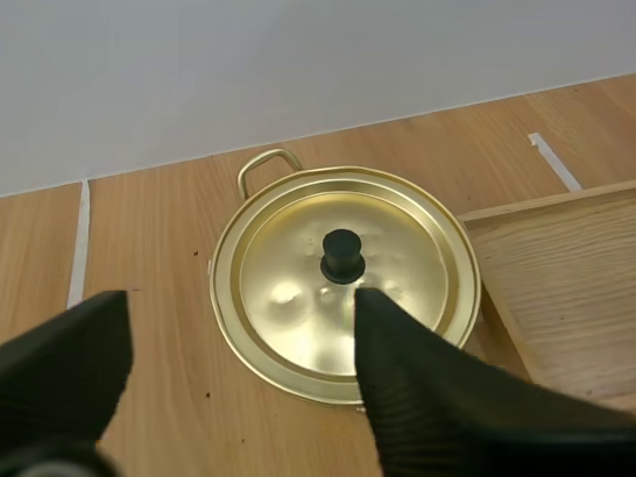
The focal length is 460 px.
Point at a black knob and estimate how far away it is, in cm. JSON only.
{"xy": [343, 262], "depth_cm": 26.8}
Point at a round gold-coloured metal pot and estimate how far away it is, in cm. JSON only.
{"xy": [283, 284], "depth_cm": 28.7}
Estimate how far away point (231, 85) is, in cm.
41.1
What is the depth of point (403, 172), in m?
0.43
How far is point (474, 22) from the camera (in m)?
0.41
